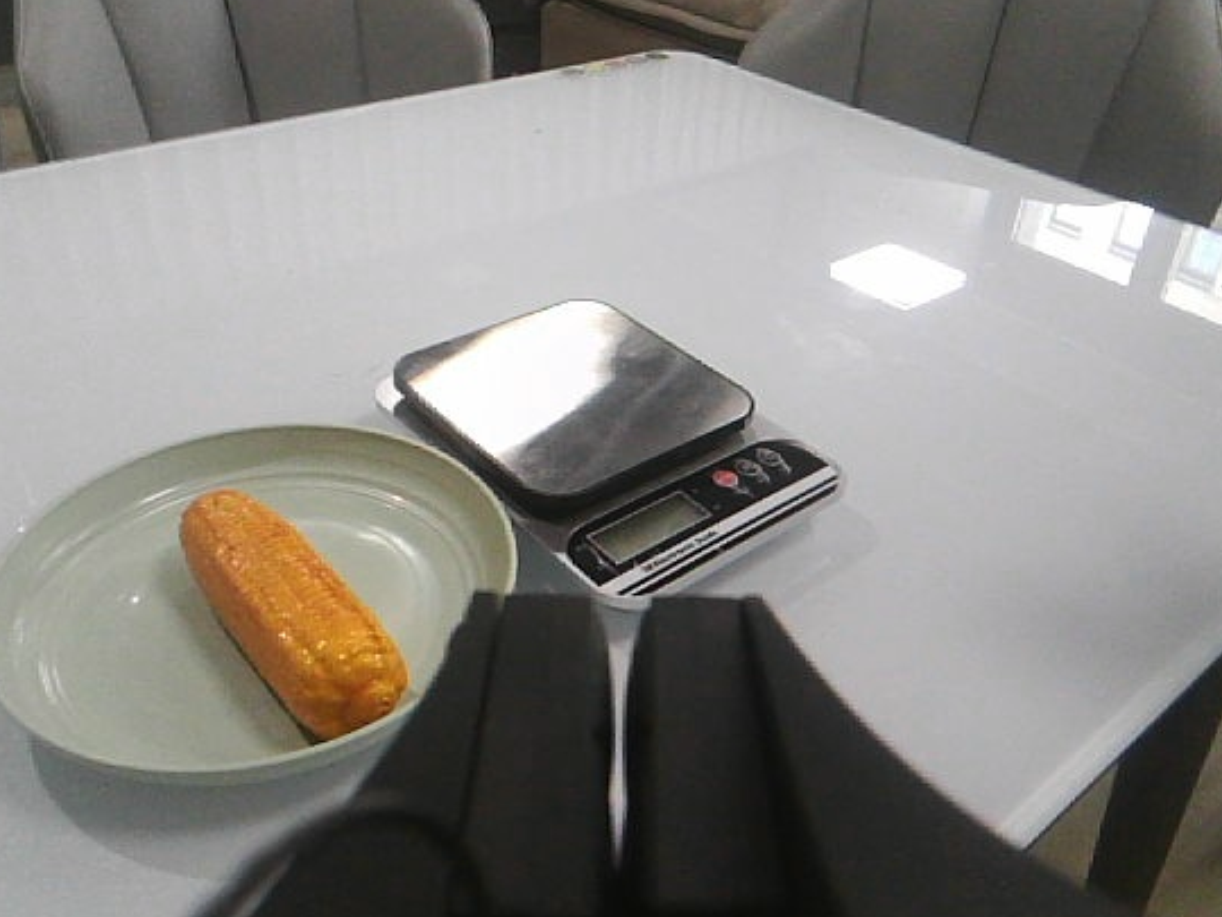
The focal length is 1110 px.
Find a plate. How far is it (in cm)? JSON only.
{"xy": [107, 653], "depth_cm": 41.9}
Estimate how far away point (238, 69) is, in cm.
120.4
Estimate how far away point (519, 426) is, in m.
0.509
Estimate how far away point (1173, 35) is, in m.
1.022
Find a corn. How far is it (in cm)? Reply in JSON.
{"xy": [322, 653], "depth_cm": 37.7}
